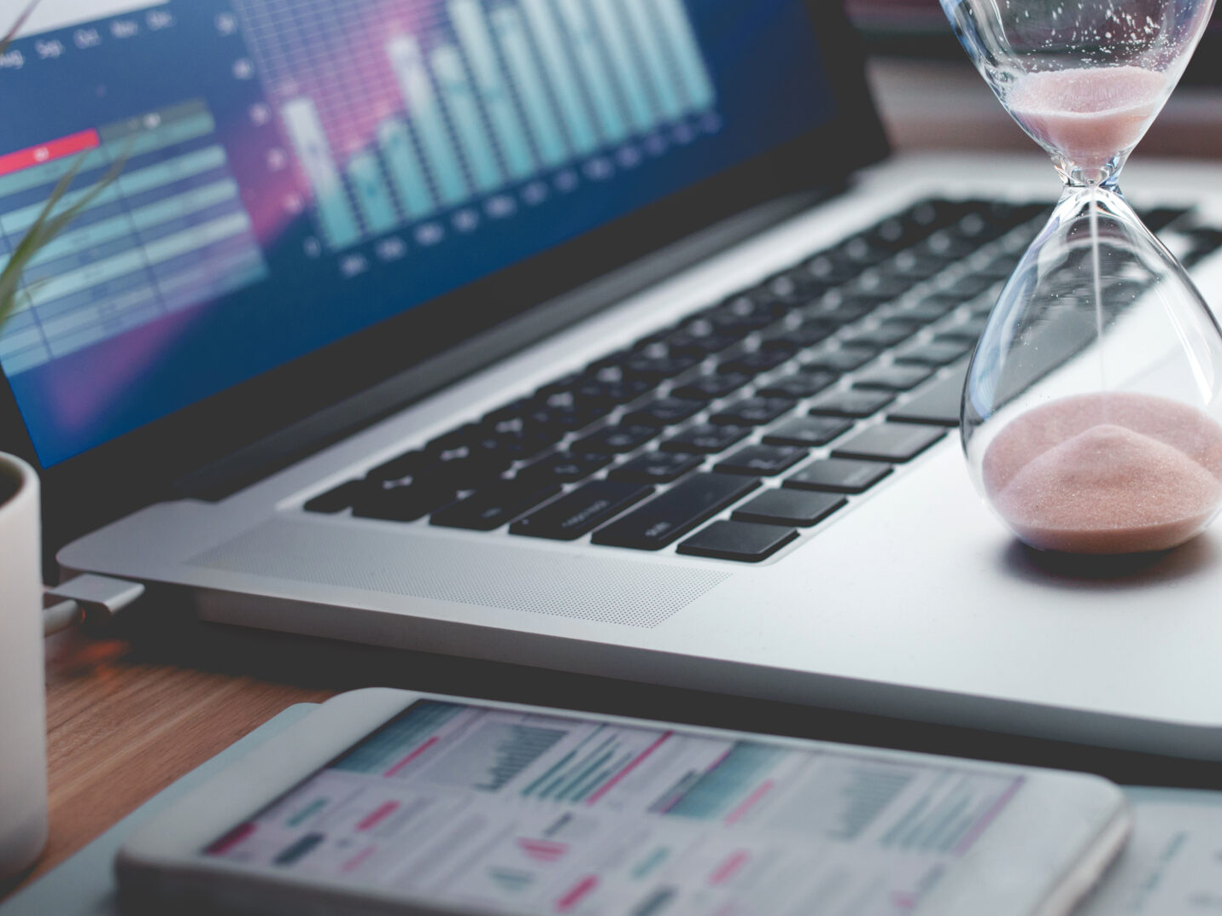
> Which is closer: the hourglass, the laptop keyboard?
the hourglass
> Estimate how far from the lens the silver laptop body is.
53.3 cm
> Distance of the black keyboard key at (675, 512) from the lens?
57.0 cm
